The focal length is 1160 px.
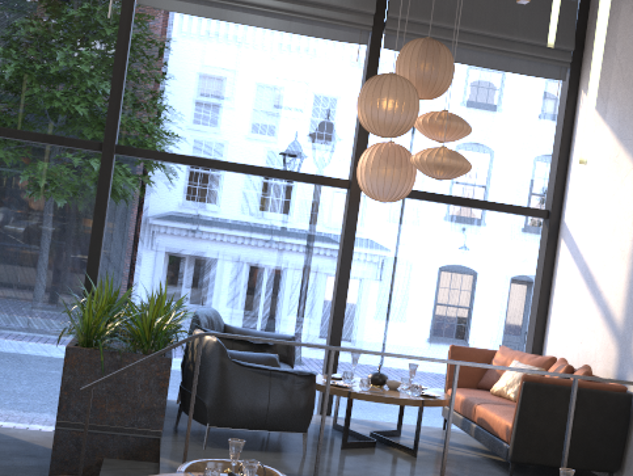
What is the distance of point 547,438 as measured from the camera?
7.97 meters

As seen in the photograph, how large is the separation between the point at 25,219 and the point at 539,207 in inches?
175

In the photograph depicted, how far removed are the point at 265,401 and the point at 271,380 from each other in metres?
0.15

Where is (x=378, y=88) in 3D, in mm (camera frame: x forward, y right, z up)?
(8497, 453, 1086)

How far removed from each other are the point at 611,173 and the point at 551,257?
1.30m

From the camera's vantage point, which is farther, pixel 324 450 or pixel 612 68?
pixel 612 68

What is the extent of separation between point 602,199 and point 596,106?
0.91 metres

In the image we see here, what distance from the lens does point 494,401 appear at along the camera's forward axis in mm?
9089

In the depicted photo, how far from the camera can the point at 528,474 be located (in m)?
8.26

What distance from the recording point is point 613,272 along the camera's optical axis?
8826mm

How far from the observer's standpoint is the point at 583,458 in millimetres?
8020

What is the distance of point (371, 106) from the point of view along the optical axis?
8499 millimetres

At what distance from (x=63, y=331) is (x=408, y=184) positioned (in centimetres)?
281

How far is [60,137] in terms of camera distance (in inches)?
384

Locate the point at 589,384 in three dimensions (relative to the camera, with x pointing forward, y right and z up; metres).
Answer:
(7.99, 1.91, -1.03)

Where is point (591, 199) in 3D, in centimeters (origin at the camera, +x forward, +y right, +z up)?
(954, 229, 32)

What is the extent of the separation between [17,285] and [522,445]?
445 centimetres

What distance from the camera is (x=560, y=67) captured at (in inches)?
404

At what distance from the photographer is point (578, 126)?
1011 cm
